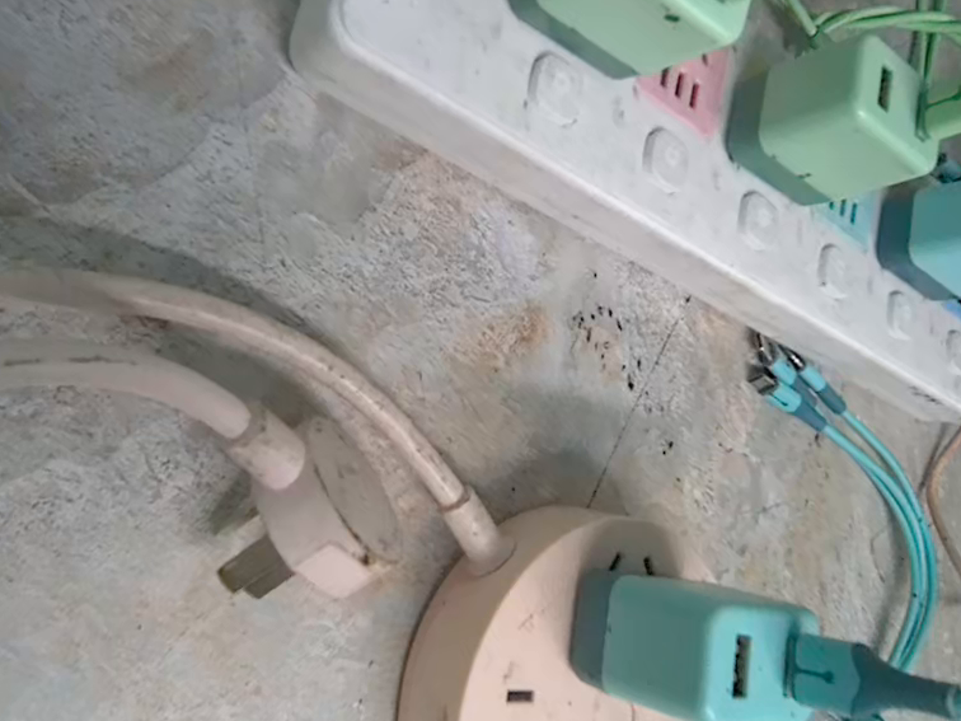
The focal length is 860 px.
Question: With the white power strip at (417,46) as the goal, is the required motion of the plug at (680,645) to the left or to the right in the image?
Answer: left

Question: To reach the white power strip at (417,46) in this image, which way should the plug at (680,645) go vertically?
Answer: up

